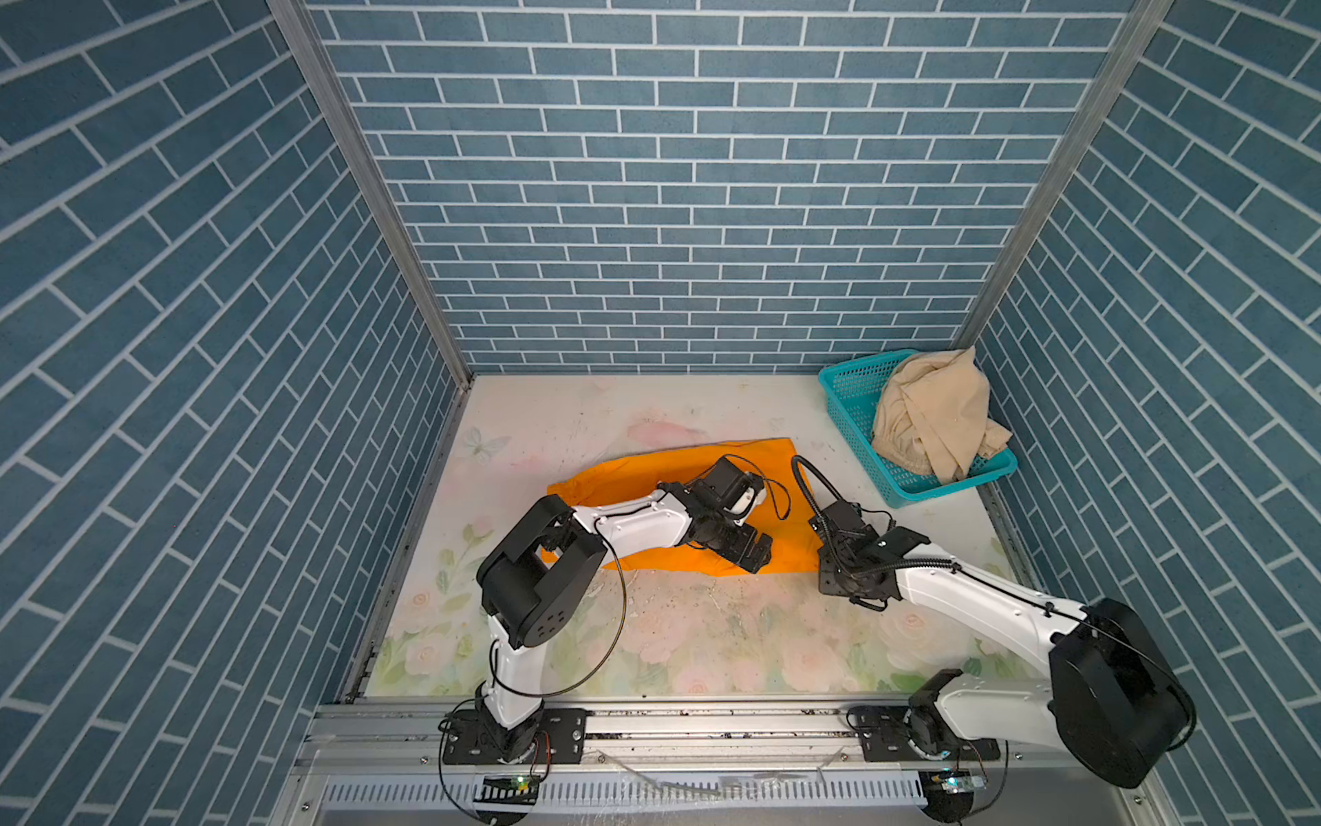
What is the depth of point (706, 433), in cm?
113.9
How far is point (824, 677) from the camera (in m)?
0.815
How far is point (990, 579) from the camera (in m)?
0.532
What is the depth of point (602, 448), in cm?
110.7
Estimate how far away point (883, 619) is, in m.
0.869
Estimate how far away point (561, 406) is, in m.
1.198
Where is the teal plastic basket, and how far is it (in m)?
(852, 388), 1.167 m
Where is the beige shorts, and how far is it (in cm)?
(933, 410), 102.3 cm
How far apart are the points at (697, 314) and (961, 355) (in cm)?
55.5
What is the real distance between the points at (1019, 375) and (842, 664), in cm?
66.7
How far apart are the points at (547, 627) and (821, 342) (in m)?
0.931
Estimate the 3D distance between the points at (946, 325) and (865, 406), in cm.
26.6
